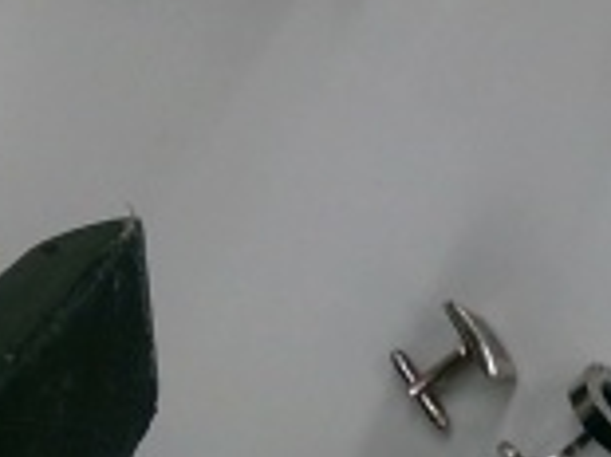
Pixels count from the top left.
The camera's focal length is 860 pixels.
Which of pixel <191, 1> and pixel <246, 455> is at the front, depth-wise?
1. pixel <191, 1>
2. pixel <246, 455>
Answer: 2.
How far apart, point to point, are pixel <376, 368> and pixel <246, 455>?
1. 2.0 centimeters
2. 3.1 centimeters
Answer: 2.
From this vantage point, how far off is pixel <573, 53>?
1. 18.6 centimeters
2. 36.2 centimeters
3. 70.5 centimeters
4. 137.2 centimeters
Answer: 1.
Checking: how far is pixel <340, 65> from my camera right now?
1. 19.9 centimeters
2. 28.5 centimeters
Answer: 1.
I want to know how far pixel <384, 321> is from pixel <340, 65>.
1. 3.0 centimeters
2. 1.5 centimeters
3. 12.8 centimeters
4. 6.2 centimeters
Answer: 4.
